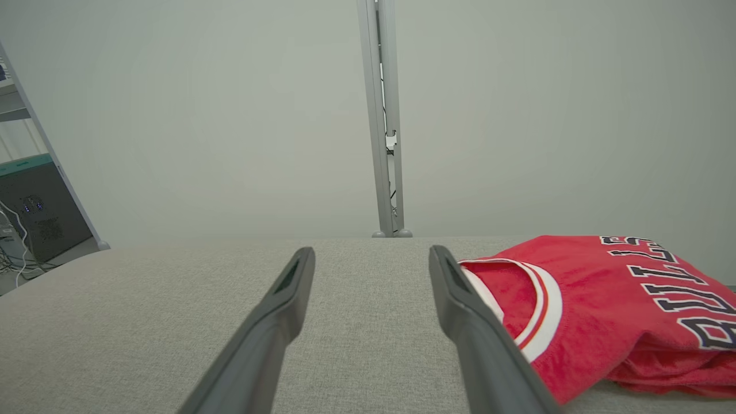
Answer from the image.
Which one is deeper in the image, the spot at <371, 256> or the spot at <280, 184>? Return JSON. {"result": "spot at <280, 184>"}
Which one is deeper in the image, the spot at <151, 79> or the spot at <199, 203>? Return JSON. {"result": "spot at <199, 203>"}
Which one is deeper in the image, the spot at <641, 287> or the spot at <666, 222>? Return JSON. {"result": "spot at <666, 222>"}
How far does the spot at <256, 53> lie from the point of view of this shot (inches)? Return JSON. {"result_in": 25.2}
